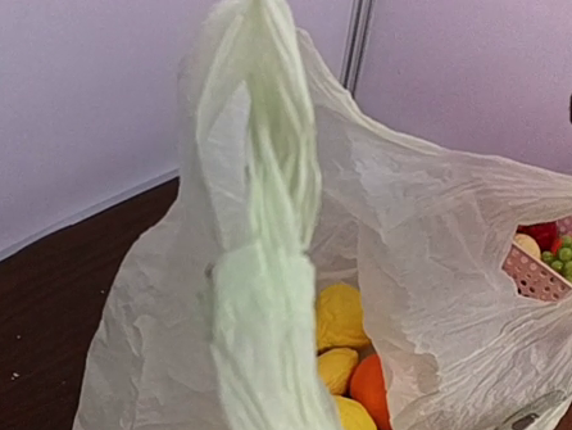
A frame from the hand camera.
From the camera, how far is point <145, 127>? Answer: Around 58.9 centimetres.
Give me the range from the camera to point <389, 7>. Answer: Around 76.9 centimetres.
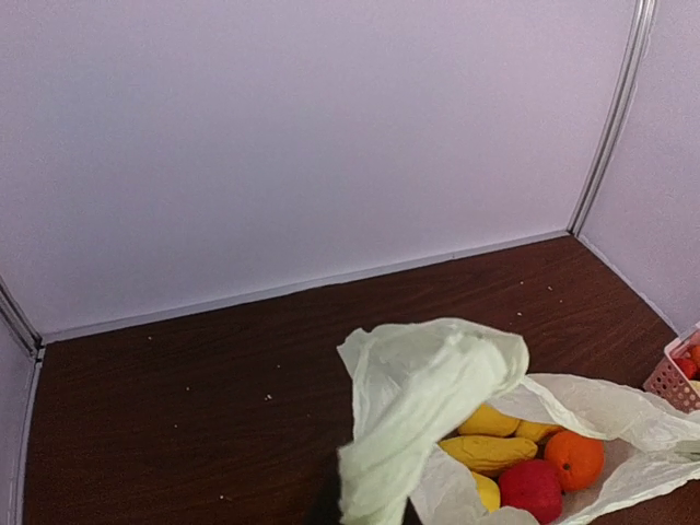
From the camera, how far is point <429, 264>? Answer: Around 66.3 centimetres.
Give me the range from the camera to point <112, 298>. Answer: Around 48.6 centimetres.
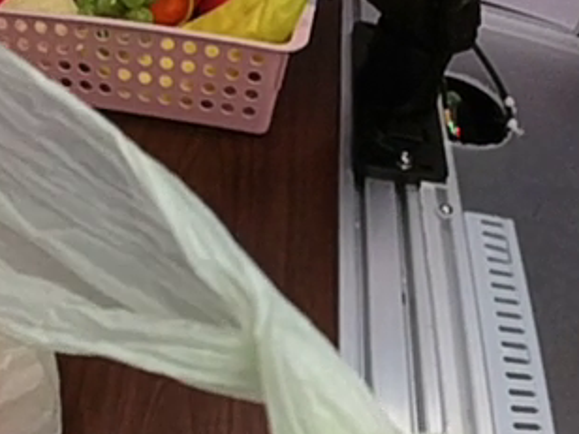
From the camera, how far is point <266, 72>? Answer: Around 40.3 centimetres.
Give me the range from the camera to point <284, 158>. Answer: Around 44.2 centimetres.
